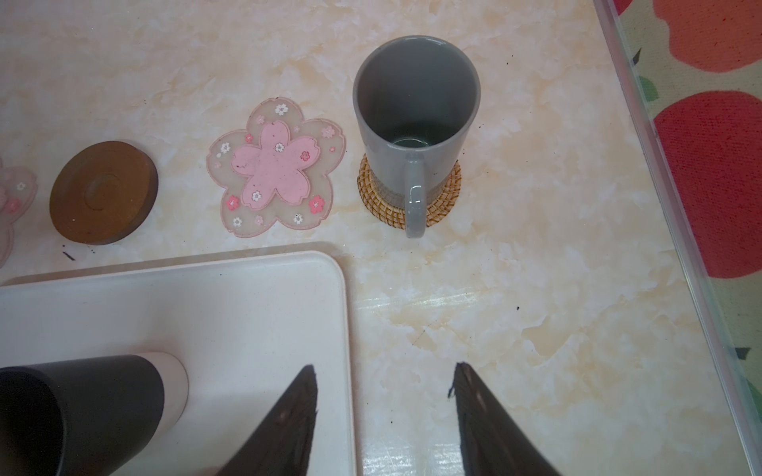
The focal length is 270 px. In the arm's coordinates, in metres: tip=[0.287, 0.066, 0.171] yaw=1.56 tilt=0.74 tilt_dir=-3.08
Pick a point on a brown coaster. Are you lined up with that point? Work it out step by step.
Brown coaster: at (387, 214)
Spot straight below the gripper: (392, 334)
Error right in the picture ≈ -0.003 m
Error up in the picture ≈ 0.108 m
Picture right, in the arm's axes = (cos(yaw), sin(yaw)) = (cos(1.56), sin(1.56)) = (0.011, 1.000)
Picture up, in the arm's axes = (-sin(yaw), cos(yaw)) = (-1.000, 0.011)
Move = error right × picture right + error up × picture up = -0.003 × (0.011, 1.000) + 0.108 × (-1.000, 0.011) = (-0.108, -0.002) m
Goal = tip + move = (0.287, 0.066) + (-0.108, -0.002) = (0.179, 0.064) m
Distance to move = √((-0.108)² + (-0.002)²) = 0.108 m
Lined up (within 0.02 m)? 0.108 ≥ 0.02, so no
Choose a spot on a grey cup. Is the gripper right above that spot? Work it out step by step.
Grey cup: at (416, 95)
Spot straight below the gripper: (392, 334)
Error right in the picture ≈ 0.024 m
Error up in the picture ≈ 0.178 m
Picture right, in the arm's axes = (cos(yaw), sin(yaw)) = (cos(1.56), sin(1.56)) = (0.011, 1.000)
Picture up, in the arm's axes = (-sin(yaw), cos(yaw)) = (-1.000, 0.011)
Move = error right × picture right + error up × picture up = 0.024 × (0.011, 1.000) + 0.178 × (-1.000, 0.011) = (-0.178, 0.026) m
Goal = tip + move = (0.287, 0.066) + (-0.178, 0.026) = (0.109, 0.092) m
Distance to move = √((-0.178)² + 0.026²) = 0.180 m
Lined up (within 0.02 m)? 0.180 ≥ 0.02, so no
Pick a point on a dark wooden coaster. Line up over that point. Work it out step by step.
Dark wooden coaster: at (104, 190)
Spot straight below the gripper: (392, 334)
Error right in the picture ≈ -0.311 m
Error up in the picture ≈ 0.140 m
Picture right, in the arm's axes = (cos(yaw), sin(yaw)) = (cos(1.56), sin(1.56)) = (0.011, 1.000)
Picture up, in the arm's axes = (-sin(yaw), cos(yaw)) = (-1.000, 0.011)
Move = error right × picture right + error up × picture up = -0.311 × (0.011, 1.000) + 0.140 × (-1.000, 0.011) = (-0.143, -0.309) m
Goal = tip + move = (0.287, 0.066) + (-0.143, -0.309) = (0.144, -0.243) m
Distance to move = √((-0.143)² + (-0.309)²) = 0.340 m
Lined up to begin with (within 0.02 m)? 0.340 ≥ 0.02, so no
